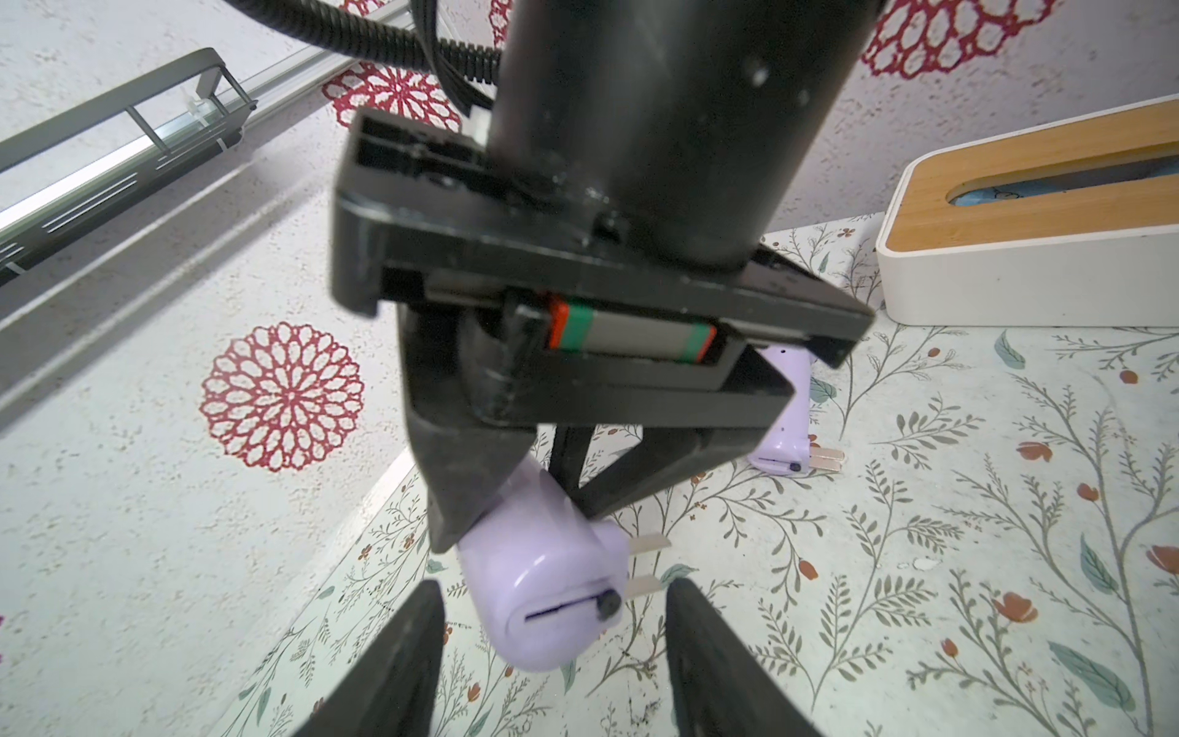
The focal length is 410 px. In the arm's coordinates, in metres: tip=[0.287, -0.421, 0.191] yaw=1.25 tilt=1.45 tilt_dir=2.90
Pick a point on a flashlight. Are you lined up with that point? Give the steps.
Flashlight: at (541, 554)
Going straight down, the gripper lands at: (562, 598)
Error right in the picture ≈ 0.002 m
Error up in the picture ≈ 0.003 m
Picture right, in the arm's axes = (cos(yaw), sin(yaw)) = (cos(1.25), sin(1.25)) = (0.315, 0.949)
Picture up, in the arm's axes = (-sin(yaw), cos(yaw)) = (-0.949, 0.315)
Move = error right × picture right + error up × picture up = 0.002 × (0.315, 0.949) + 0.003 × (-0.949, 0.315) = (-0.002, 0.003) m
Goal = tip + move = (0.287, -0.421) + (-0.002, 0.003) = (0.285, -0.418) m
Distance to move = √((-0.002)² + 0.003²) = 0.004 m
Lined up (within 0.02 m)? 0.004 < 0.02, so yes
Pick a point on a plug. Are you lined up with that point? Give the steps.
Plug: at (646, 584)
Going straight down, the gripper lands at: (562, 598)
Error right in the picture ≈ -0.045 m, after correcting for the viewing angle (in raw pixels, the point is right of the landing spot)
Error up in the picture ≈ 0.099 m
Picture right, in the arm's axes = (cos(yaw), sin(yaw)) = (cos(1.25), sin(1.25)) = (0.315, 0.949)
Picture up, in the arm's axes = (-sin(yaw), cos(yaw)) = (-0.949, 0.315)
Move = error right × picture right + error up × picture up = -0.045 × (0.315, 0.949) + 0.099 × (-0.949, 0.315) = (-0.108, -0.012) m
Goal = tip + move = (0.287, -0.421) + (-0.108, -0.012) = (0.179, -0.433) m
Distance to move = √((-0.108)² + (-0.012)²) = 0.109 m
Lined up (within 0.02 m)? 0.109 ≥ 0.02, so no
